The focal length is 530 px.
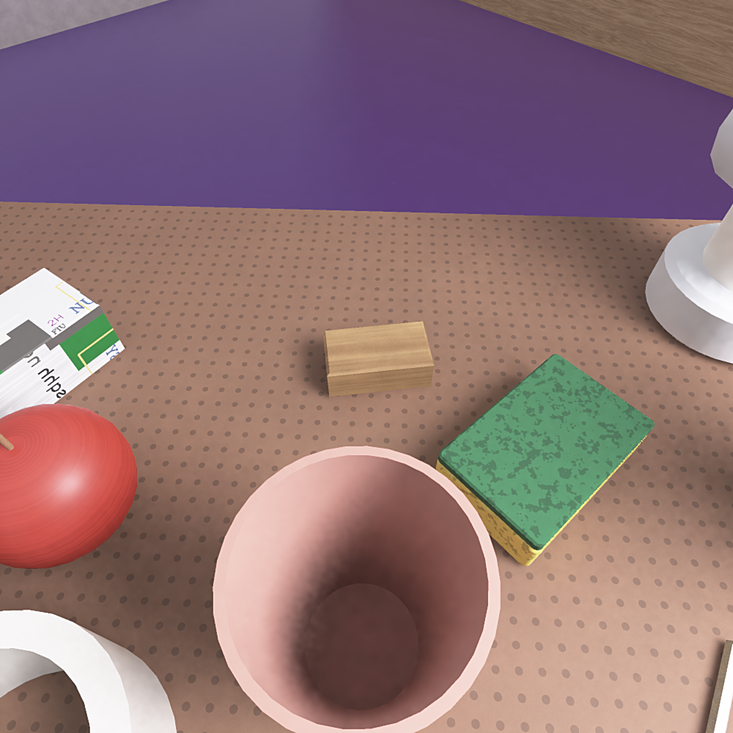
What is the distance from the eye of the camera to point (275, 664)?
0.158m

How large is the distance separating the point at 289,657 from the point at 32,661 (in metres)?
0.096

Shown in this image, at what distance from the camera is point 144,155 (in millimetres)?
2098

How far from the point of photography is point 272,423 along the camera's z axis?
28.1 cm

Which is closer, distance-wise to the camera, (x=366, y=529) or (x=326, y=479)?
(x=326, y=479)

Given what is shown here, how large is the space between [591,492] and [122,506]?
7.82 inches

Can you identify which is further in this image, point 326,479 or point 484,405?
point 484,405

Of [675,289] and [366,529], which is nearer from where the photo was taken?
[366,529]

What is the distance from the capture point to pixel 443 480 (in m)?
0.153

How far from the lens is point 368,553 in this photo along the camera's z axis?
0.674 ft

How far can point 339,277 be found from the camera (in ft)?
1.142

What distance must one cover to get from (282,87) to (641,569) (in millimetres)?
2641

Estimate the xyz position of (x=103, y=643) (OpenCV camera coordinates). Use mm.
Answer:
(-89, 94, 179)

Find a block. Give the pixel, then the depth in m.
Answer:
(377, 358), 0.279 m

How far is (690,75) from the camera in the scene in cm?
242.4

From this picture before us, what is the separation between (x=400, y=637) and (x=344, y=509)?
72 mm

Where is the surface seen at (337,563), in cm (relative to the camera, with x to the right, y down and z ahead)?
(-1.1, 7.7, 20.8)

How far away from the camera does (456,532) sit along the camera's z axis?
0.512ft
